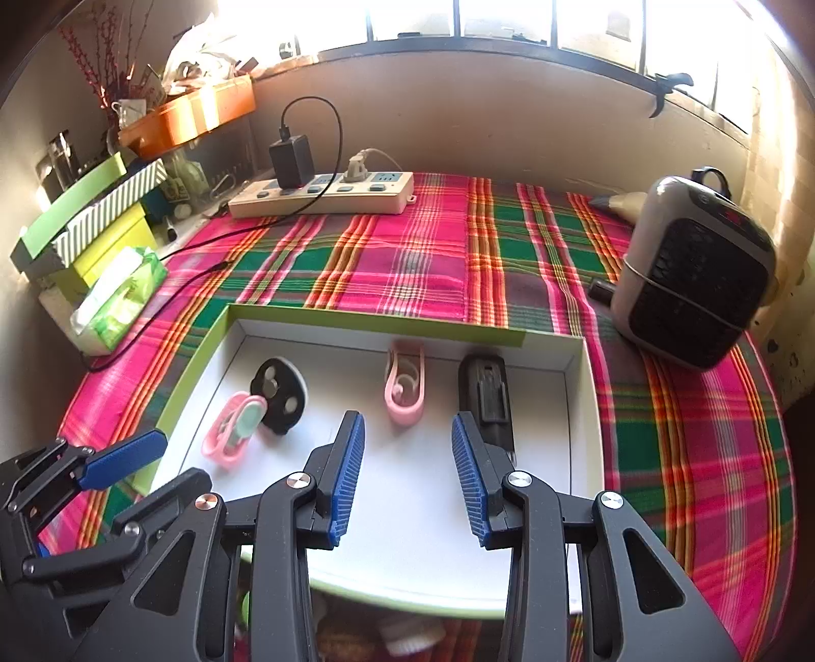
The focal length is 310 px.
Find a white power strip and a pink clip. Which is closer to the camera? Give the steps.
White power strip: at (383, 191), depth ≈ 31.9 cm
Pink clip: at (406, 380), depth ≈ 17.6 cm
Compare the depths: 17.6 < 31.9
Closer: pink clip
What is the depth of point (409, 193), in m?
0.35
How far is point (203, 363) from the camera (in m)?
0.18
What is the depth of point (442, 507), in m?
0.14
